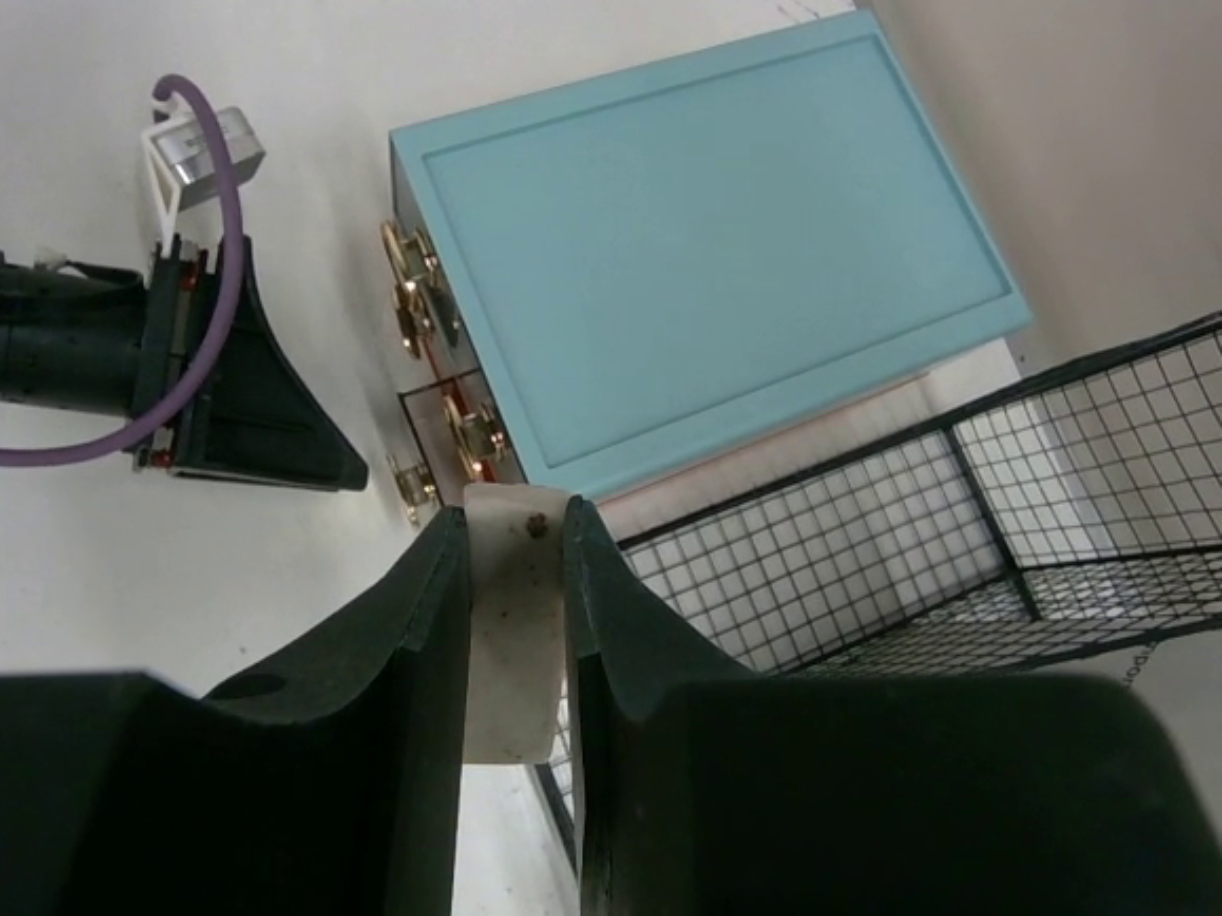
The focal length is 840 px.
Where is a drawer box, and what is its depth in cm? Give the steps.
Pixel: (705, 239)
Edge pixels: (636, 68), (779, 427)
Size in the image = √((779 − 636)² + (427 − 68)²) = 386 px
Actual size ≈ 16.1 cm
Distance = focal length × actual size / size in the image = 840 × 16.1 / 386 = 35.0 cm
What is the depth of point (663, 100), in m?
0.35
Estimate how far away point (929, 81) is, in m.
0.55
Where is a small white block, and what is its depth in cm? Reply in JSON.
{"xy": [511, 632], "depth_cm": 12.6}
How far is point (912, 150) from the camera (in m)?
0.36
